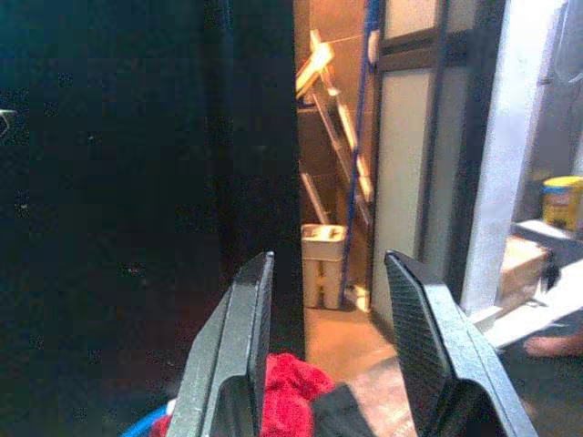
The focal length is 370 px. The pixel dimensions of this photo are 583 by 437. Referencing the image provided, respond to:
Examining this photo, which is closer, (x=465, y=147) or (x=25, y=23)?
(x=25, y=23)

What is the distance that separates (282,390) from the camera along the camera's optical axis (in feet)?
1.458

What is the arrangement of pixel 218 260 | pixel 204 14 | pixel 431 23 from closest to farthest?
pixel 204 14 → pixel 218 260 → pixel 431 23

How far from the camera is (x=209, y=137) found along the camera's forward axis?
448mm

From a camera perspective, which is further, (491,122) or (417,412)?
(491,122)

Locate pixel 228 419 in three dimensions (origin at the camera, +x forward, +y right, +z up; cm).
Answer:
(6.9, -1.2, -3.9)

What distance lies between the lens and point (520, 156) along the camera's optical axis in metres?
1.127

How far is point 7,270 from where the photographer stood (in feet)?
1.213

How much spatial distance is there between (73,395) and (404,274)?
0.493 meters

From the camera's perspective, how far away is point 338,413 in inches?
15.92

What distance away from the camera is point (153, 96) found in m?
0.405

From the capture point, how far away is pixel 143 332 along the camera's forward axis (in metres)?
0.462

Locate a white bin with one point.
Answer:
[324, 263]

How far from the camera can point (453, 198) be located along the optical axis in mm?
1077

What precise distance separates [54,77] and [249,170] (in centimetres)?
23.2

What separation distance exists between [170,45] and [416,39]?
78.1 cm

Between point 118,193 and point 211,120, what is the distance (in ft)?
0.450

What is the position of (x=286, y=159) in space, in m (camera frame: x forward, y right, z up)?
(0.515, -0.009, 0.076)
